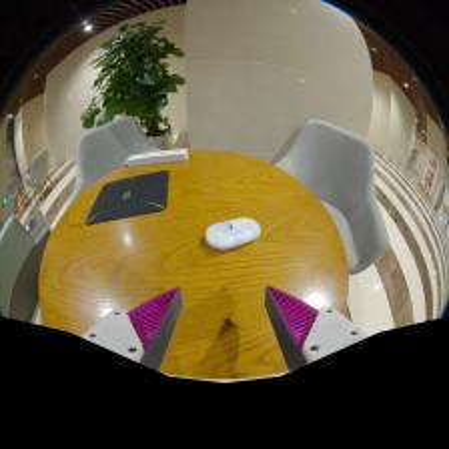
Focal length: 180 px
Width-wise, the white mouse comes in at 49 mm.
The object referred to as the white mouse is roughly 103 mm long.
